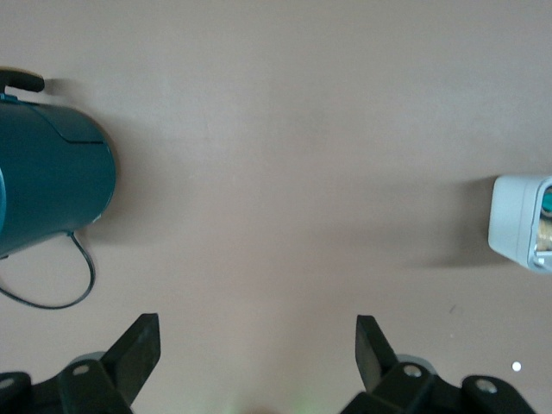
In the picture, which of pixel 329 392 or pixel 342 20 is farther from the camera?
pixel 329 392

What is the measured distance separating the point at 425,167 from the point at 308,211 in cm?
22.8

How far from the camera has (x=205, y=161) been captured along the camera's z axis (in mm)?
610

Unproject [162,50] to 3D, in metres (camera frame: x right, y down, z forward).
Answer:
(-0.201, -0.278, 0.575)

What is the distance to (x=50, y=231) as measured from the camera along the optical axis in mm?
486

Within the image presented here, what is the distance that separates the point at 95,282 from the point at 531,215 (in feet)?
2.544

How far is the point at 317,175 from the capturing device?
61.1 centimetres

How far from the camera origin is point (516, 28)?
0.560 m

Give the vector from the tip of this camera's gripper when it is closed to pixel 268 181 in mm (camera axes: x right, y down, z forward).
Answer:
(-8, -116, 451)

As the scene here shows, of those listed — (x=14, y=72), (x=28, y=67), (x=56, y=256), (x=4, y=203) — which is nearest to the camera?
(x=4, y=203)

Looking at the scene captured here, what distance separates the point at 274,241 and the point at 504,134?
0.457 m

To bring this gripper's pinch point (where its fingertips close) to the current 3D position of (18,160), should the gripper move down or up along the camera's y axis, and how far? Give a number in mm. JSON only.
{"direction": "up", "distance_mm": 121}

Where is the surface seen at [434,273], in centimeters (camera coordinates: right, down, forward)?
(30.0, 12.2, 64.2)

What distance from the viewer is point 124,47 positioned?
22.64 inches

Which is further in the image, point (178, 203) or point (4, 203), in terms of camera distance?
point (178, 203)

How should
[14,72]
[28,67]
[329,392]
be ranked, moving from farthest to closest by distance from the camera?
[329,392], [28,67], [14,72]

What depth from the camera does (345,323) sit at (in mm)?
664

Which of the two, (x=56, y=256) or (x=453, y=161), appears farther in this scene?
(x=56, y=256)

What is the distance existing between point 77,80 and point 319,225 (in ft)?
1.662

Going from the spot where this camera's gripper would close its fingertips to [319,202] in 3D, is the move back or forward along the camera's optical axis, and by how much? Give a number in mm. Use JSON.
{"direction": "forward", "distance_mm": 456}

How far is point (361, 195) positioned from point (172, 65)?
409 mm

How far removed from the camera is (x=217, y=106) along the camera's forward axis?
1.940 ft

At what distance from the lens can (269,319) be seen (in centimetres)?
66.6

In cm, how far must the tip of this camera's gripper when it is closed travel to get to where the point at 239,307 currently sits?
51.9

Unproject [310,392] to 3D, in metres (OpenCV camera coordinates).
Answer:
(0.067, 0.380, 0.696)

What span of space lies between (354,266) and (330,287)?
6.2 cm

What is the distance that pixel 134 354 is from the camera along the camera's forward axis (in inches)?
4.94
